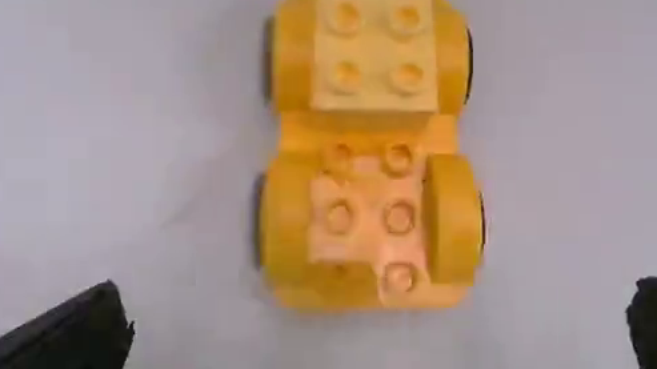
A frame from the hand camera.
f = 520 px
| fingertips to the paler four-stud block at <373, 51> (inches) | 2.9 |
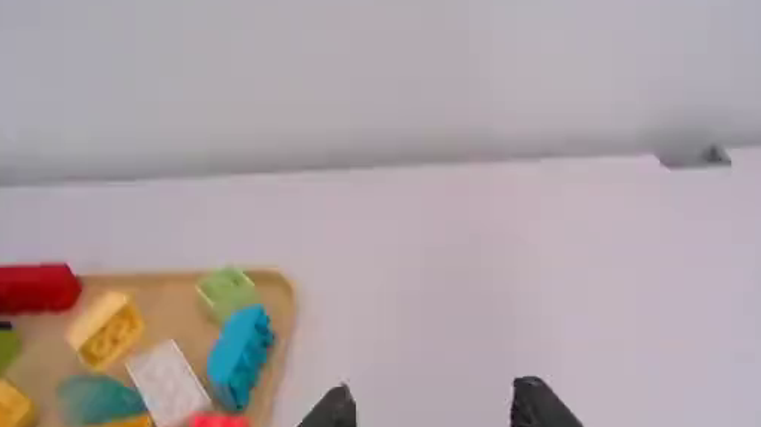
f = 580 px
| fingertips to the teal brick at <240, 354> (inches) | 11.4 |
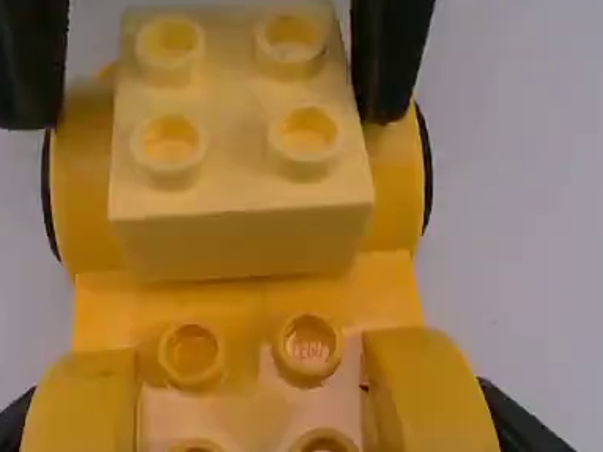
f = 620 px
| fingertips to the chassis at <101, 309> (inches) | 1.2 |
